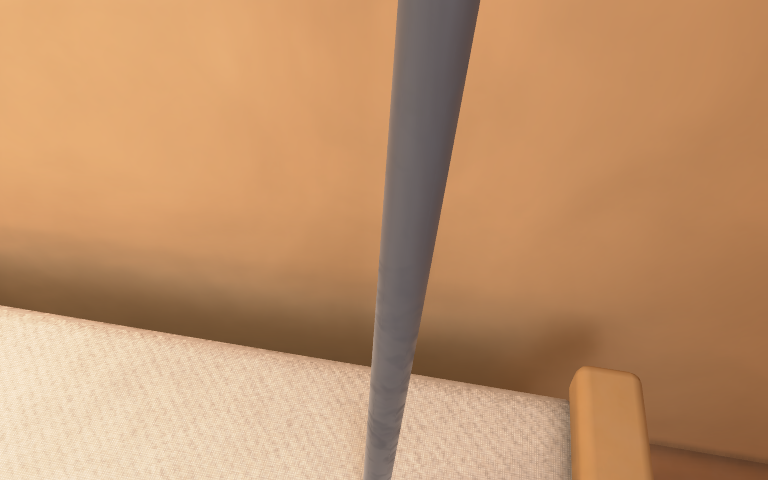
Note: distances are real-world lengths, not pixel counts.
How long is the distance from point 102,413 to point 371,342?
0.53m

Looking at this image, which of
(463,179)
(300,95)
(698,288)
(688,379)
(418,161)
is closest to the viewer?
(418,161)

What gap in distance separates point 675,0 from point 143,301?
1153 mm

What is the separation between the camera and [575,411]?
33.50 inches

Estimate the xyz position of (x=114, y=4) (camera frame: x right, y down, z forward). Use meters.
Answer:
(-0.347, -0.303, 0.724)

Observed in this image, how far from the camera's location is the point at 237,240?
103.8 centimetres

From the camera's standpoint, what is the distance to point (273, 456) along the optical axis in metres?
0.84

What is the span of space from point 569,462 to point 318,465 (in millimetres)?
372

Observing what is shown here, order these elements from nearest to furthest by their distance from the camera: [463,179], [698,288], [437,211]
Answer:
1. [437,211]
2. [463,179]
3. [698,288]

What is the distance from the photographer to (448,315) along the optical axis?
42.75 inches

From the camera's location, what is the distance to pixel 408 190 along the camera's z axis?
0.30 m

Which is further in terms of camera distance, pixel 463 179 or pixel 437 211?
pixel 463 179

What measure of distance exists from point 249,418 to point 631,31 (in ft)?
2.47

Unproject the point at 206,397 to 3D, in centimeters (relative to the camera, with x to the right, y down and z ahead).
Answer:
(-28.7, 25.5, 90.9)

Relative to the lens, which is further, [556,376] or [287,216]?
[556,376]

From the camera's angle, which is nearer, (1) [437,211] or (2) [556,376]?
(1) [437,211]

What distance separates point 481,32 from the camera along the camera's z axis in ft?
2.16

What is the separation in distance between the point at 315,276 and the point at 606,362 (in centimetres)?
59.2

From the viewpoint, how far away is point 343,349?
1.26m

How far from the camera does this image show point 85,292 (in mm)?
1288

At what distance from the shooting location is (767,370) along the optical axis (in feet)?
3.36

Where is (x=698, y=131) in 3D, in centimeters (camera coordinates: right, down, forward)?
(39.1, -13.5, 69.9)

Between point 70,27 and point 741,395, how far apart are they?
1.31 m
